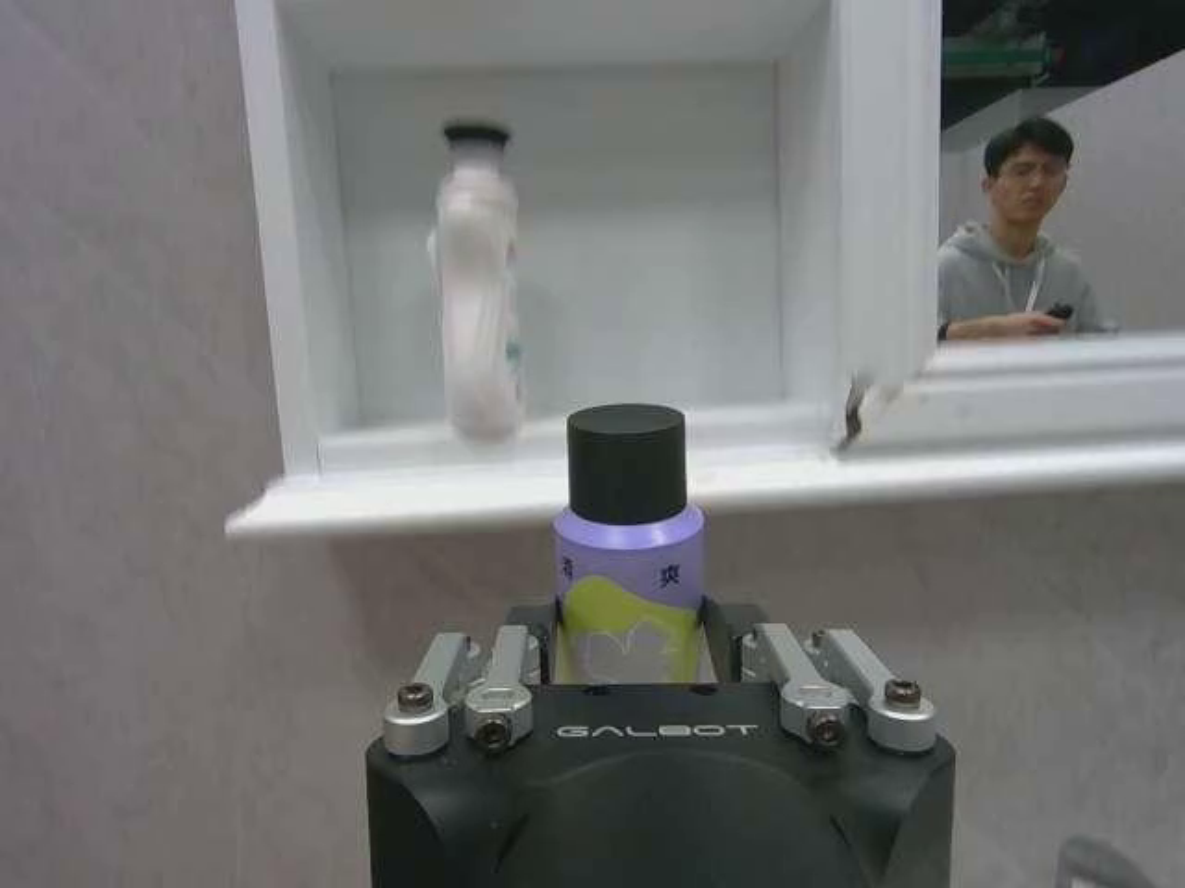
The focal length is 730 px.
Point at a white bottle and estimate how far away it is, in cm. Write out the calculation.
Location: (476, 282)
Edges: (473, 120), (476, 441)
Span in pixels = sqrt((476 - 473)^2 + (441 - 120)^2) = 321 px
Real span: about 15.1 cm
Distance = focal length * real span / span in pixels = 730 * 15.1 / 321 = 34.3 cm
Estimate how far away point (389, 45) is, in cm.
37.5
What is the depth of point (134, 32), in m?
0.41
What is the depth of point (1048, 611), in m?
0.50
